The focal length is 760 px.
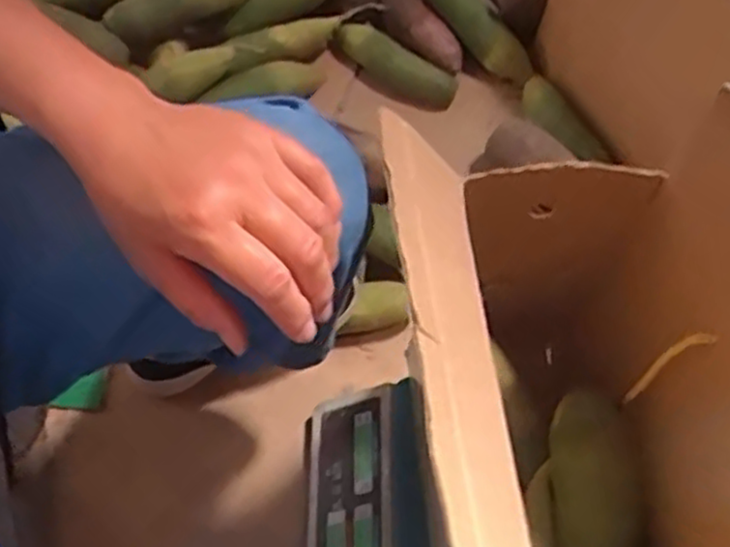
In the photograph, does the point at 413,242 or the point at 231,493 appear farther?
the point at 231,493

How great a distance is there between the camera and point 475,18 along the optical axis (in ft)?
3.364

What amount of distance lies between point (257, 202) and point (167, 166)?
41 millimetres

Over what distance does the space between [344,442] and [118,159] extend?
0.465 meters

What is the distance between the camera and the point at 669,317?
0.574 m

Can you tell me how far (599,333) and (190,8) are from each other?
2.188 ft

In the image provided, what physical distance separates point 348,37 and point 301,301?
2.572 feet

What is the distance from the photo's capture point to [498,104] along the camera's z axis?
3.338ft

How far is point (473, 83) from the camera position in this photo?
40.92 inches

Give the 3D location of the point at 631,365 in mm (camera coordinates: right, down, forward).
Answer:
(212, 74, 615)

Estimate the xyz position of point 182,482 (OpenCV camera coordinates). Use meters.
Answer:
(-0.190, 0.218, 0.785)

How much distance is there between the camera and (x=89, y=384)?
76.8 cm

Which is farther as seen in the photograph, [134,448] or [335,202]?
[134,448]

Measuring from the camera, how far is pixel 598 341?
0.665 m

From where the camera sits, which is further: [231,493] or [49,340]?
[231,493]

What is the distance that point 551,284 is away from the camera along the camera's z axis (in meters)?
0.689

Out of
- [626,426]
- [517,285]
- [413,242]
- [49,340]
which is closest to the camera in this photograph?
[413,242]

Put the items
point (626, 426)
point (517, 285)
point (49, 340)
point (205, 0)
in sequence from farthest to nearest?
point (205, 0)
point (517, 285)
point (626, 426)
point (49, 340)

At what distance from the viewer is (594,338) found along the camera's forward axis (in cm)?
66.6

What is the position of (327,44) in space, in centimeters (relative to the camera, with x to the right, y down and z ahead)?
(-5.3, -32.0, 106.1)

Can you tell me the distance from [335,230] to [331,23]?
750 mm

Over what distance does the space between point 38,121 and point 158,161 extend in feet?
0.235

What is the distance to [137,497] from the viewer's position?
76.4 cm
